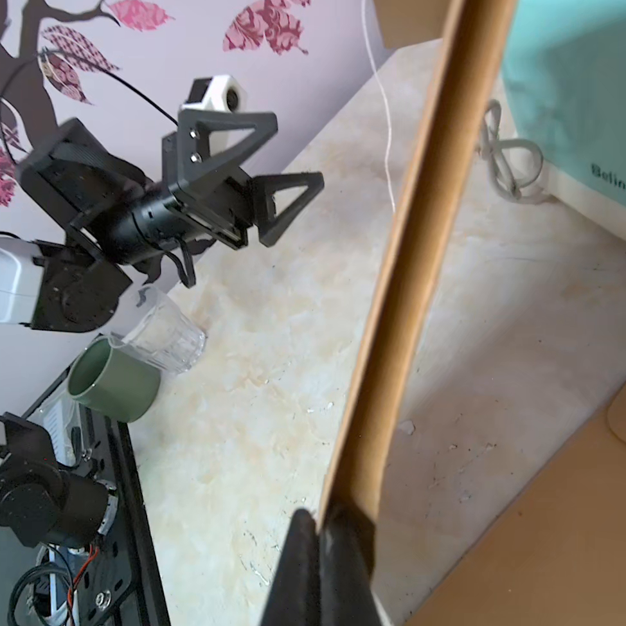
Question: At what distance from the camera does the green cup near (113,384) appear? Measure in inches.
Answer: ~20.4 inches.

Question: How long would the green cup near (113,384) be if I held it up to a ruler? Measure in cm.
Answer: ~11.1 centimeters.

